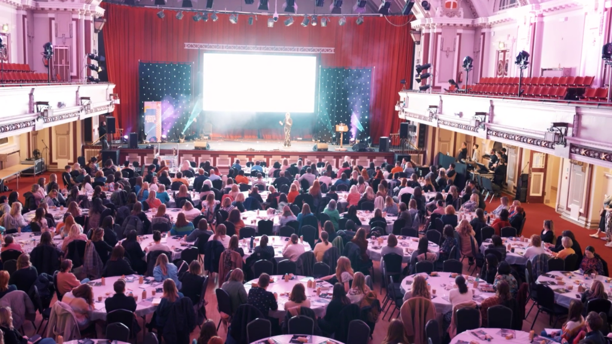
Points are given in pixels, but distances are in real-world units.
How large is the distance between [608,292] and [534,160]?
11320mm

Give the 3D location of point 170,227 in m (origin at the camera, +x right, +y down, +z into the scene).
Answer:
(-2.69, 1.10, 11.36)

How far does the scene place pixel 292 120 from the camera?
2781 cm

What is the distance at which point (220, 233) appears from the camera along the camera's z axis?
1000 cm

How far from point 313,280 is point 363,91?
20248 mm

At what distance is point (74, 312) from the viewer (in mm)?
7168

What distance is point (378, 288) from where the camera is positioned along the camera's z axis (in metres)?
10.9

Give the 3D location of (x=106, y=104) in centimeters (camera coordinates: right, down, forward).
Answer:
(-793, -270, 2278)

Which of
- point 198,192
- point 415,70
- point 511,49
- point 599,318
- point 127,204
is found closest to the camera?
point 599,318

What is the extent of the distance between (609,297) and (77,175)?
13207 millimetres

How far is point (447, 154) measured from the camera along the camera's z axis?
23672mm

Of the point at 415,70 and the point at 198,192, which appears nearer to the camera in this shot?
the point at 198,192

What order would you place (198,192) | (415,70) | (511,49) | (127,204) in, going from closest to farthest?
(127,204)
(198,192)
(511,49)
(415,70)

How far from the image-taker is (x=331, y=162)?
76.9ft

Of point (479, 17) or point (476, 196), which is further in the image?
point (479, 17)

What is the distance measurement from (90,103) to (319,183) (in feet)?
32.6

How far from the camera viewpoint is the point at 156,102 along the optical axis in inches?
1028

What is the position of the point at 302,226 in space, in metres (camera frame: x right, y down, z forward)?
(-0.06, 1.04, 10.92)

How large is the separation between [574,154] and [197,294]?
29.1 ft

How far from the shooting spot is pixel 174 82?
26594 mm

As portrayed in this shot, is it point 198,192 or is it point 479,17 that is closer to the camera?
point 198,192

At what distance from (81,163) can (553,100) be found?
14.4 metres

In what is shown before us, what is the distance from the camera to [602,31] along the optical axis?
15.9 m
